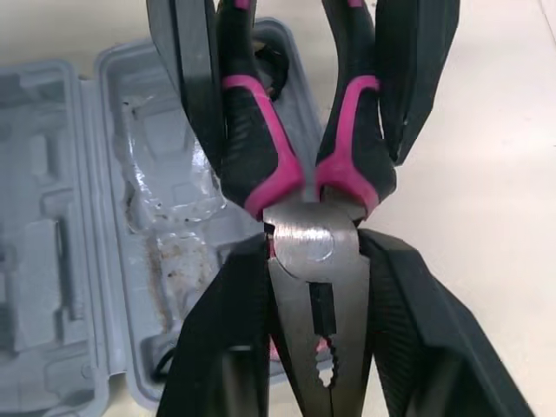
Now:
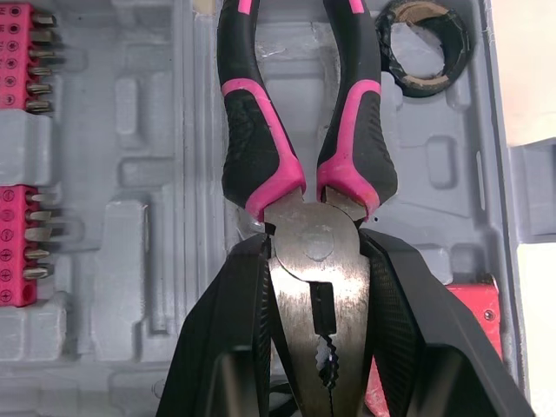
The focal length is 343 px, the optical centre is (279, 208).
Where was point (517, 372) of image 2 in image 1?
hidden
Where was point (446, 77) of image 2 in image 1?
[269, 85]
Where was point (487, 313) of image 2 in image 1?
hidden
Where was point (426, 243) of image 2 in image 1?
hidden
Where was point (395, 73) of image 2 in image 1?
hidden
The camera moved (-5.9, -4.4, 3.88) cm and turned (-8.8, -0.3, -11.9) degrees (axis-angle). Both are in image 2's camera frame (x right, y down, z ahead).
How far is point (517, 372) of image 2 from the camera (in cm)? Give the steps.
Match in image 1: hidden, so can't triangulate
Depth by eye: about 13.1 cm
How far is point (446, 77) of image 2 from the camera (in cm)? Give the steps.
Match in image 1: (269, 85)
Lens distortion: small
Without the rotation = (269, 85) rotated by (8.8, 0.3, 11.9) degrees = (303, 23)
Disparity in x = 303 - 446 = -143 px
Pixels from centre = 303 - 279 = 24 px
Depth = (focal length * move right - pixels from centre * move ahead) / disparity = (343 * (-5.9) - 24 * 3.88) / (-143) = (-2023.7 - 93.12) / (-143) = -2116.82 / (-143) = 14.8 cm
